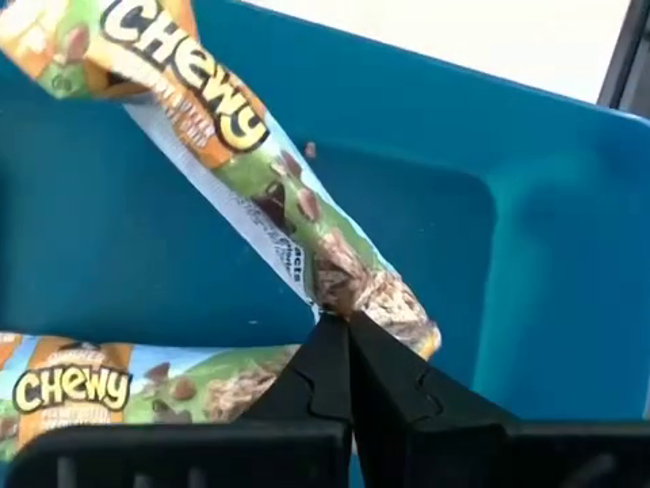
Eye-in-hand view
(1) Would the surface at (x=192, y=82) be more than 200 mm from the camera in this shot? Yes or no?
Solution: no
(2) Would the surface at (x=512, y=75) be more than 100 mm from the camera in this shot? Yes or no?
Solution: yes
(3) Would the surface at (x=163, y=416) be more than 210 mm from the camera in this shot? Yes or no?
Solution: no
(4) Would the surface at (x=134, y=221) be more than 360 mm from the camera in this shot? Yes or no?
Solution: no
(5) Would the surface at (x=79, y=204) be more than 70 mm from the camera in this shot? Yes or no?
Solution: yes
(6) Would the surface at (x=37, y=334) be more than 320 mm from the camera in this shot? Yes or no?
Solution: no
